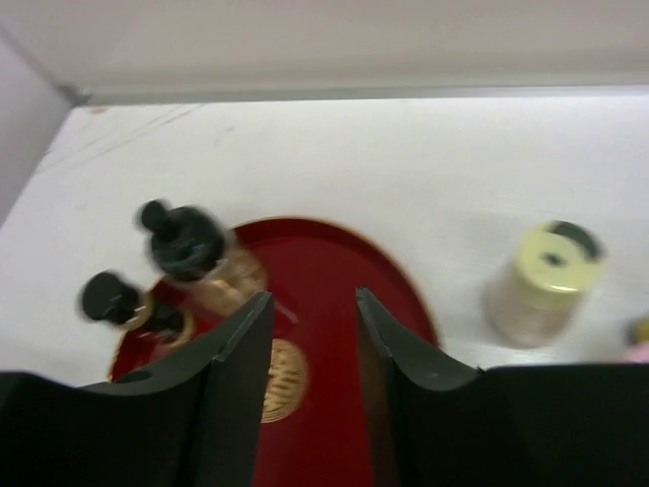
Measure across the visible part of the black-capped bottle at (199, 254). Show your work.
Real span ~ 6.2 cm
Edges: (175, 285), (222, 225)
Span in pixels = sqrt((222 - 175)**2 + (285 - 225)**2) = 76 px
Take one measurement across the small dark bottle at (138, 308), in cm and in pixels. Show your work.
Real span ~ 3.5 cm
Edges: (127, 331), (147, 292)
Span in pixels = sqrt((147 - 127)**2 + (331 - 292)**2) = 44 px
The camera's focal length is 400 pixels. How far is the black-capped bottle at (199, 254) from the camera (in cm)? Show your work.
Distance from the camera = focal length * real span / span in pixels = 400 * 6.2 / 76 = 32.6 cm
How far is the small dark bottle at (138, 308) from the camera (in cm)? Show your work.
Distance from the camera = focal length * real span / span in pixels = 400 * 3.5 / 44 = 31.8 cm
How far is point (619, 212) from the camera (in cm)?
33.9
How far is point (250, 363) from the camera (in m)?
0.107
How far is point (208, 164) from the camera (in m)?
0.488
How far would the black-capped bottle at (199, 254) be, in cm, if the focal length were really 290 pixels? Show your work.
Distance from the camera = focal length * real span / span in pixels = 290 * 6.2 / 76 = 23.7 cm
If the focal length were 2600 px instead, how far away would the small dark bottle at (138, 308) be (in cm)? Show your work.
Distance from the camera = focal length * real span / span in pixels = 2600 * 3.5 / 44 = 206.8 cm
